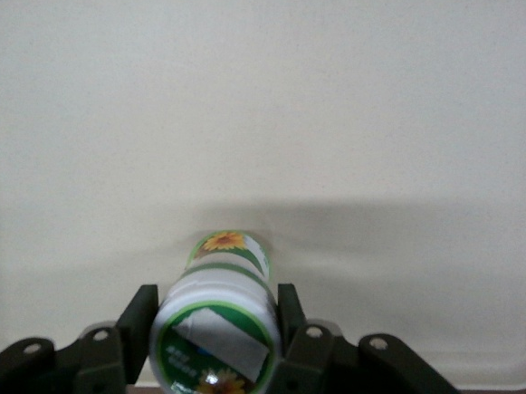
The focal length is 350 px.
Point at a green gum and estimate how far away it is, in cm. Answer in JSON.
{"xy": [216, 321], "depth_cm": 13.0}
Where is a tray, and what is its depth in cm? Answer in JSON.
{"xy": [309, 104], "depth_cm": 21.6}
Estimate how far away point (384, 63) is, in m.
0.212
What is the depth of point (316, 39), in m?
0.212
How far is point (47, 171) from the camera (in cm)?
22.3
